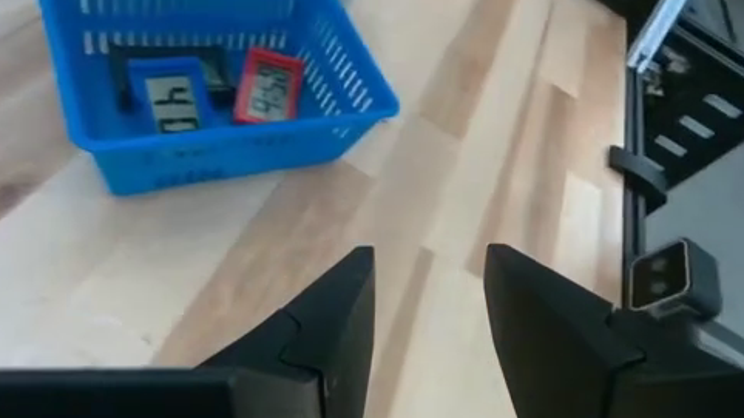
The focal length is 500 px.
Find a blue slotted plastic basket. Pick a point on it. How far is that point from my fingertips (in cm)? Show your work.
Where the fingertips would meet: at (437, 266), depth ≈ 11.0 cm
Blue slotted plastic basket: at (125, 3), depth ≈ 26.0 cm
Ahead = object depth - fingertip depth = 26.0 - 11.0 = 15.0 cm
Right of the fingertips ≈ -14.9 cm
Down from the fingertips ≈ -11.1 cm
Total distance = √(ahead² + right² + down²) = √(15.0² + (-14.9)² + (-11.1)²) = 23.9 cm
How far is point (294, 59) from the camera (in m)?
0.313
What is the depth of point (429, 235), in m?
0.303
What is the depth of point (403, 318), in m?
0.264
